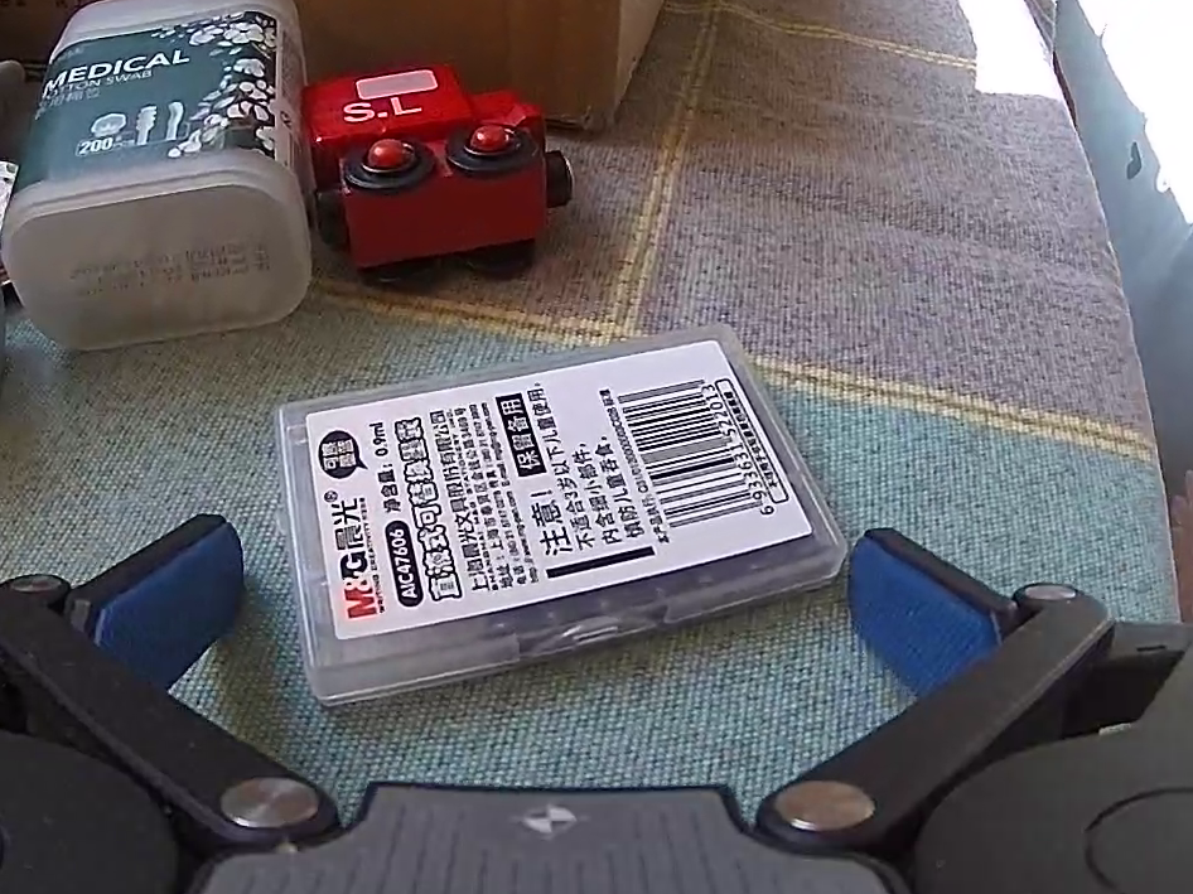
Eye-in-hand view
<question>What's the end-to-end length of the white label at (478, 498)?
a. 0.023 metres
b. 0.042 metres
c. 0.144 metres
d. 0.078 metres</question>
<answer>d</answer>
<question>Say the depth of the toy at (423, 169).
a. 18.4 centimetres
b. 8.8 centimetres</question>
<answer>a</answer>
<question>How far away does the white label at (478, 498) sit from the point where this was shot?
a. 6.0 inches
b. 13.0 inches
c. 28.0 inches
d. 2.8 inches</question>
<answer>a</answer>
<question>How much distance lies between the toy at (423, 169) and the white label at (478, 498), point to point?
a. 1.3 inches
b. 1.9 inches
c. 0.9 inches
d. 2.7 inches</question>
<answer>d</answer>
